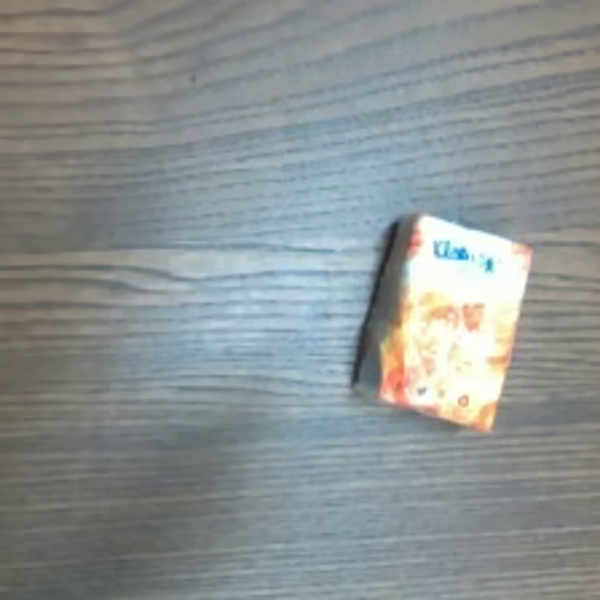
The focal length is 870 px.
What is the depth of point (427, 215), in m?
0.366
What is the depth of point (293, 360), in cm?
35.3
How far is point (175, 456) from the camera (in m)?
0.344
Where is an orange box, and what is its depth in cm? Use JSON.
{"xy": [451, 290], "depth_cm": 33.6}
